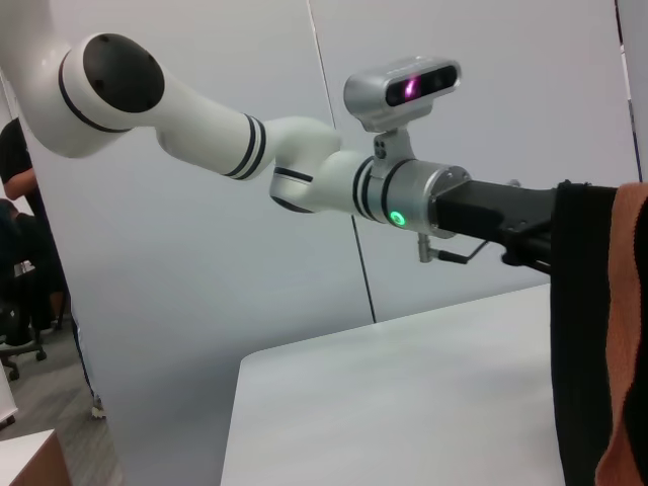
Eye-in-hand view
Camera-to-pixel [66, 239] range in m? Just the number.
=> 0.811
how far away is pixel [213, 149] from the camera in this shot
Use m. Just the number.
=> 0.528
Of the two, pixel [27, 99] and pixel [113, 289], which one is farther back?
=> pixel [113, 289]
how far pixel [27, 99] from pixel [499, 28]
Use m. Just the number.
=> 0.606
